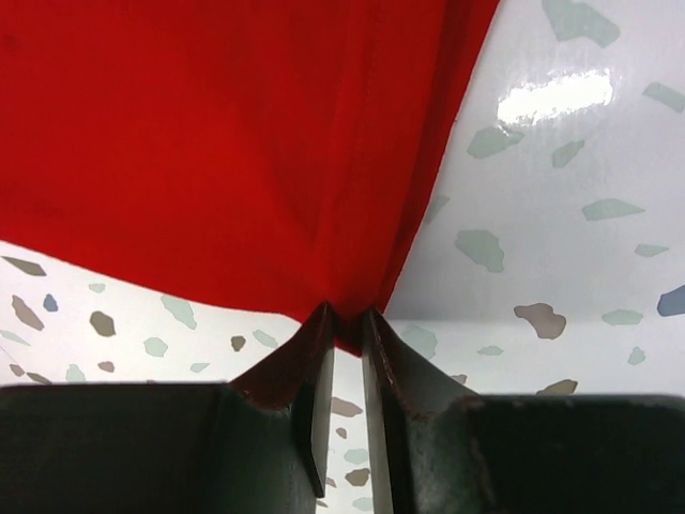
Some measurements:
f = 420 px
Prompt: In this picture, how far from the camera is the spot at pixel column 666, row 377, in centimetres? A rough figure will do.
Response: Roughly 14 centimetres.

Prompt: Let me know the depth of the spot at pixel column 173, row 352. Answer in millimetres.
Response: Around 187 millimetres.

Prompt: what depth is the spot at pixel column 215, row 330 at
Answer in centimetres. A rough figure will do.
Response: Depth: 17 centimetres.

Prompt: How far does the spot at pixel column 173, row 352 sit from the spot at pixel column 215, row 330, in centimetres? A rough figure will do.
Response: My estimate is 3 centimetres.

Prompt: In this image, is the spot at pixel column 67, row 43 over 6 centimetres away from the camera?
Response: yes

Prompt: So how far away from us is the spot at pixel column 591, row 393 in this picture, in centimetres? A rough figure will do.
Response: Estimated at 3 centimetres.

